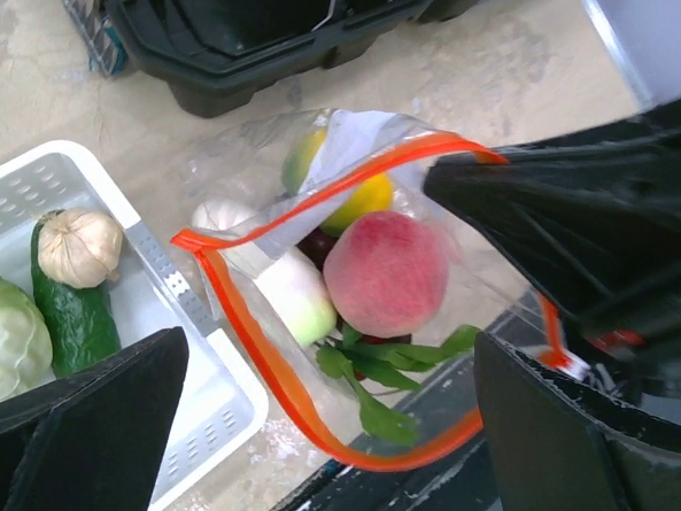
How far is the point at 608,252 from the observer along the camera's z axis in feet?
0.526

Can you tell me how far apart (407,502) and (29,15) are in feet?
1.566

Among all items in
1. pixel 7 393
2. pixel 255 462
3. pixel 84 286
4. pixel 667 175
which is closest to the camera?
pixel 667 175

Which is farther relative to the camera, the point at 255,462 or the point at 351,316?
the point at 255,462

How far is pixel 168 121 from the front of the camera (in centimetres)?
38.9

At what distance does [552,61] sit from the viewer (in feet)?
1.673

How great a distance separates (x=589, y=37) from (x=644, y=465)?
1.921ft

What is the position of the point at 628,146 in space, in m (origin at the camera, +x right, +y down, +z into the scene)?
(0.087, -0.033, 0.146)

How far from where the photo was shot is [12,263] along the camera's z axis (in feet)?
1.133

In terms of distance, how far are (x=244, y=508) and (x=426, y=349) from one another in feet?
0.671

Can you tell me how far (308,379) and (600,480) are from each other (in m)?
0.159

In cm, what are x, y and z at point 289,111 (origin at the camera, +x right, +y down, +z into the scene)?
(-4.2, -12.1, 41.8)

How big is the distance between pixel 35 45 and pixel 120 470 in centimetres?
37.3

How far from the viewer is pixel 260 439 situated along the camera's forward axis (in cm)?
38.6

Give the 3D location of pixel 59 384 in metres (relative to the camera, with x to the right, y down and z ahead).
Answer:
(-0.056, 0.026, 0.099)

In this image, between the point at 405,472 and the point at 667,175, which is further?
the point at 405,472

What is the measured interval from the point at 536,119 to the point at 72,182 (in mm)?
421

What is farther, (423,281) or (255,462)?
(255,462)

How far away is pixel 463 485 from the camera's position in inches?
16.64

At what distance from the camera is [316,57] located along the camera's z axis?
0.325m

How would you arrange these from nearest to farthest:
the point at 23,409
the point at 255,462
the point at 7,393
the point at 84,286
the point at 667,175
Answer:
the point at 23,409, the point at 667,175, the point at 7,393, the point at 84,286, the point at 255,462

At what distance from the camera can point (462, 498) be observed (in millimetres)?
421

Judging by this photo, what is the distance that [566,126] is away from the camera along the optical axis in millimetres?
507
